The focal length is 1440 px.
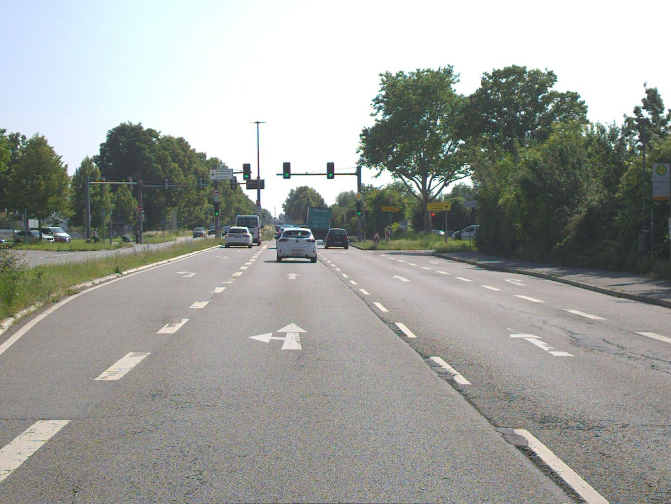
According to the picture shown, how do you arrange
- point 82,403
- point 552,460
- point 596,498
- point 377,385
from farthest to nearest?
point 377,385 → point 82,403 → point 552,460 → point 596,498

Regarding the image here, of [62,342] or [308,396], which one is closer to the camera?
[308,396]

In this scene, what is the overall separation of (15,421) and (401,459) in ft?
11.7

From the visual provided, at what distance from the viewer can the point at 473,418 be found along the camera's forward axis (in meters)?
11.9

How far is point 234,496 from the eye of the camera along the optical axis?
8.52m

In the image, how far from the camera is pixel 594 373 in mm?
15814

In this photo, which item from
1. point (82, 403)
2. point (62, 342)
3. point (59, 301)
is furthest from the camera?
point (59, 301)

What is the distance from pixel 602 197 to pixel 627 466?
44.5m

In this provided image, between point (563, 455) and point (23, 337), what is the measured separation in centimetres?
1064

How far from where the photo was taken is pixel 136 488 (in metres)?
8.72

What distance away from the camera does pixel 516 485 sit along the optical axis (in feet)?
29.0

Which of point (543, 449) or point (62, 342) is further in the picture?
point (62, 342)

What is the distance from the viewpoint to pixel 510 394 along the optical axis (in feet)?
44.6

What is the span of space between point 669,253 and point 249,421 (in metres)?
35.7

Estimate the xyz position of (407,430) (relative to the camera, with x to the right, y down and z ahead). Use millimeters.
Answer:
(560, 1377, 11213)

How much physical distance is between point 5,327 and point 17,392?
19.9 feet

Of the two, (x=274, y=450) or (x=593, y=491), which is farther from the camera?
(x=274, y=450)

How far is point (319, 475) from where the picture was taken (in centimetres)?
923

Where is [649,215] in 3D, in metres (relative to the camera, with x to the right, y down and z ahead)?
(10.47, -1.20, 47.99)

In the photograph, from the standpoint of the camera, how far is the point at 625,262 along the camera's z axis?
48.5 meters

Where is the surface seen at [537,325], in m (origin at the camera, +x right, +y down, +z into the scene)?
(3.19, 1.15, 22.73)

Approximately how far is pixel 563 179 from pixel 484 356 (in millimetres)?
43937

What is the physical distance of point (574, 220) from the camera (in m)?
56.5
